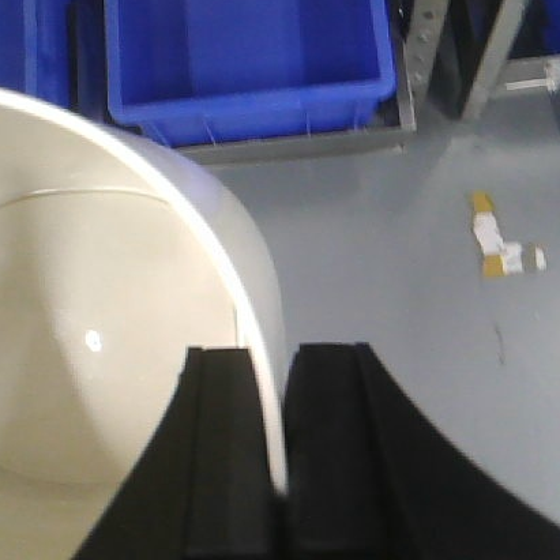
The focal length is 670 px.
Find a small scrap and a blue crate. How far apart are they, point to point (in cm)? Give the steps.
Small scrap: pixel (506, 259), depth: about 103.9 cm
Blue crate: pixel (248, 29), depth: about 111.0 cm
Gap in the image plane: about 54.5 cm
Depth gap = 111.0 - 103.9 = 7.1 cm
Straight-line distance = sqrt(gap in the image plane^2 + depth gap^2) = sqrt(54.5^2 + 7.1^2) = 55.0 cm
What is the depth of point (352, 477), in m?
0.08
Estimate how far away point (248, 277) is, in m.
0.12
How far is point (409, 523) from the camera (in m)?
0.07
